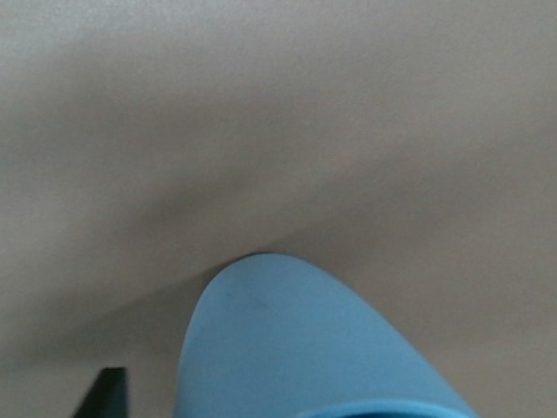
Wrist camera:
depth reading for the spot at pixel [533, 21] - 0.199 meters
depth reading for the spot at pixel [353, 214] - 0.209 meters
depth reading for the spot at pixel [332, 397] - 0.110 meters
depth reading for the spot at pixel [291, 159] - 0.197 meters
depth reading for the spot at pixel [357, 321] - 0.151 meters
